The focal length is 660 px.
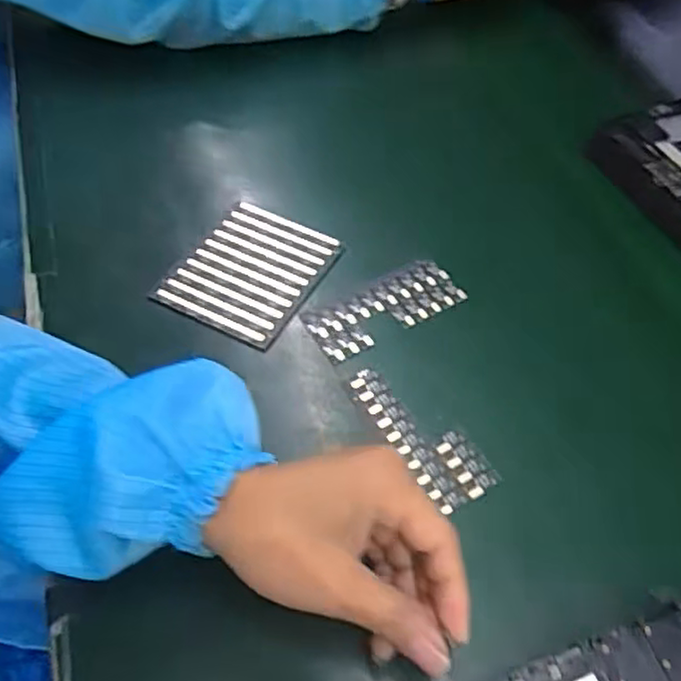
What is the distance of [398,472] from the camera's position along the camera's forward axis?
263 millimetres

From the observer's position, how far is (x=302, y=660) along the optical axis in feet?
1.036

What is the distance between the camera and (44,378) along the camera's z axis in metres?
0.312

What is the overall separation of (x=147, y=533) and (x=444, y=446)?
16.3 cm

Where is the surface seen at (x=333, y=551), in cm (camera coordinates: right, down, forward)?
(-0.1, 8.4, 26.0)

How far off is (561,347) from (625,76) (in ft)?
0.919

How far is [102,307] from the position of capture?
466 millimetres

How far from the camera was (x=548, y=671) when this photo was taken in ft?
0.884

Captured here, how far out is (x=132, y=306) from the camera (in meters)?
0.469

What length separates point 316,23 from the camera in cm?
58.8

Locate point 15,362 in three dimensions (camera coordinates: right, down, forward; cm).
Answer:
(-14.3, 1.0, 31.0)

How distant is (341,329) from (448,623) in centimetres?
19.6

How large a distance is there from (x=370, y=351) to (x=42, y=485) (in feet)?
0.629

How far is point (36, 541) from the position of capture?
0.945 ft

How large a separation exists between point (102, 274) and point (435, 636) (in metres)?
0.331

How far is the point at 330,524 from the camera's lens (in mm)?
260

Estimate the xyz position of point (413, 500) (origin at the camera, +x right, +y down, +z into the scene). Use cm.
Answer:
(3.1, 6.4, 26.1)

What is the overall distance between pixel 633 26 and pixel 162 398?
591 mm
